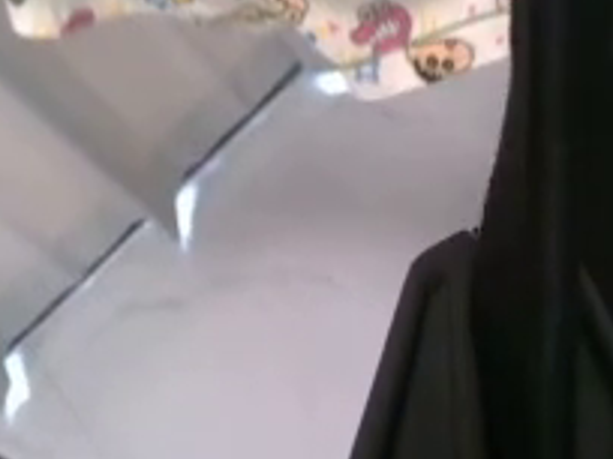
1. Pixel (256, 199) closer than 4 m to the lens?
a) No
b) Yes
b) Yes
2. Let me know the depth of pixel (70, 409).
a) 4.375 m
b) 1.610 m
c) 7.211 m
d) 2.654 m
b) 1.610 m
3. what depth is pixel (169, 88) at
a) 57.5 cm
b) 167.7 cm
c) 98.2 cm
b) 167.7 cm
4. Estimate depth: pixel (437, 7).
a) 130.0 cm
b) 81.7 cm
b) 81.7 cm
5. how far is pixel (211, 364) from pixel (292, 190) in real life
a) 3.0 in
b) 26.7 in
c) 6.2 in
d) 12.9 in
d) 12.9 in
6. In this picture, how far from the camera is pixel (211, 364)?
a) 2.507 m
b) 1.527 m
b) 1.527 m
